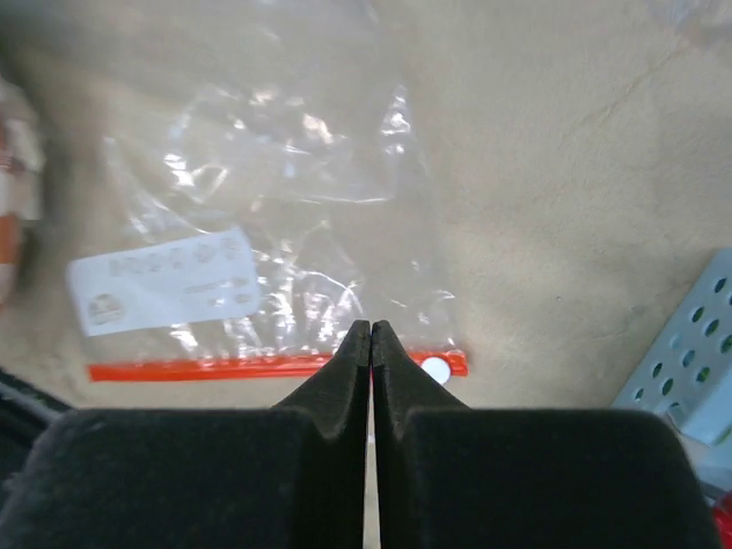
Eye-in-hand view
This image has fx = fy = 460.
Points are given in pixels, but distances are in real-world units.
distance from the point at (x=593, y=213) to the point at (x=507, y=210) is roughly 3.9 centimeters
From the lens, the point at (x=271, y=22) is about 22.6 centimeters away.
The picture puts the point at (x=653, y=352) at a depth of 20.6 centimeters.
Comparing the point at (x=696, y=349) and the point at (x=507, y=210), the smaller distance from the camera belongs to the point at (x=696, y=349).
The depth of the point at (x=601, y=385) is 22.8 centimeters.
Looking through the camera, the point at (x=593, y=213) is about 20.9 centimeters away.
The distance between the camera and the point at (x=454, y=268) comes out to 23.3 centimeters.
